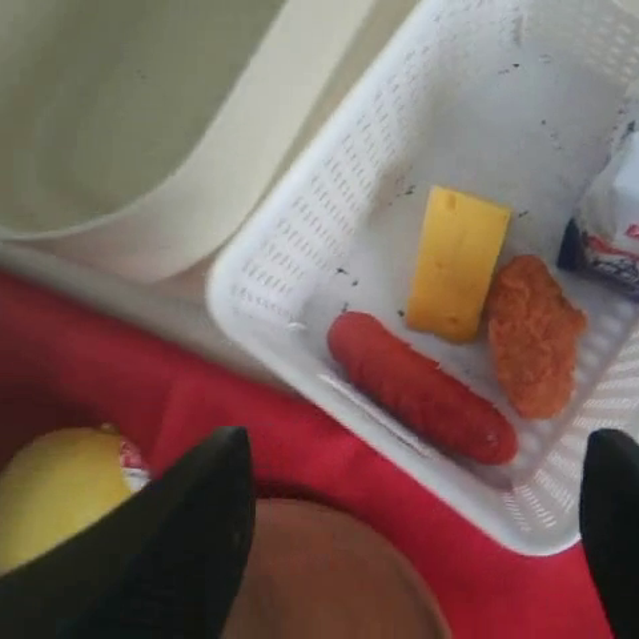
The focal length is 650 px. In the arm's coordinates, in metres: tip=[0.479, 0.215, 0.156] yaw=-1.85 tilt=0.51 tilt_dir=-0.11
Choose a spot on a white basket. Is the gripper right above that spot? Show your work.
White basket: pixel (280, 265)
Spot straight below the gripper: (444, 431)
Gap right in the picture: about -0.065 m
Gap up in the picture: about 0.064 m
Picture right, in the arm's axes = (cos(yaw), sin(yaw)) = (cos(-1.85), sin(-1.85)) = (-0.276, -0.961)
Picture up, in the arm's axes = (-sin(yaw), cos(yaw)) = (0.961, -0.276)
Move = gap right * picture right + gap up * picture up = -0.065 * (-0.276, -0.961) + 0.064 * (0.961, -0.276) = (0.079, 0.045) m
New position = tip + move = (0.479, 0.215) + (0.079, 0.045) = (0.558, 0.260) m
Distance to move = sqrt(0.079^2 + 0.045^2) = 0.091 m
Lined up (within 0.02 m)? 0.091 >= 0.02, so no
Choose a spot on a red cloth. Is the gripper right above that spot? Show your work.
Red cloth: pixel (139, 386)
Spot straight below the gripper: (444, 431)
Gap right in the picture: about -0.137 m
Gap up in the picture: about 0.015 m
Picture right, in the arm's axes = (cos(yaw), sin(yaw)) = (cos(-1.85), sin(-1.85)) = (-0.276, -0.961)
Picture up, in the arm's axes = (-sin(yaw), cos(yaw)) = (0.961, -0.276)
Move = gap right * picture right + gap up * picture up = -0.137 * (-0.276, -0.961) + 0.015 * (0.961, -0.276) = (0.052, 0.128) m
New position = tip + move = (0.479, 0.215) + (0.052, 0.128) = (0.531, 0.343) m
Distance to move = sqrt(0.052^2 + 0.128^2) = 0.138 m
Lined up (within 0.02 m)? 0.138 >= 0.02, so no
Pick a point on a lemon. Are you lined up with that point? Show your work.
Lemon: pixel (51, 499)
Spot straight below the gripper: (444, 431)
Gap right in the picture: about -0.145 m
Gap up in the picture: about -0.027 m
Picture right, in the arm's axes = (cos(yaw), sin(yaw)) = (cos(-1.85), sin(-1.85)) = (-0.276, -0.961)
Picture up, in the arm's axes = (-sin(yaw), cos(yaw)) = (0.961, -0.276)
Move = gap right * picture right + gap up * picture up = -0.145 * (-0.276, -0.961) + (-0.027) * (0.961, -0.276) = (0.014, 0.147) m
New position = tip + move = (0.479, 0.215) + (0.014, 0.147) = (0.493, 0.362) m
Distance to move = sqrt(0.014^2 + 0.147^2) = 0.148 m
Lined up (within 0.02 m)? 0.148 >= 0.02, so no
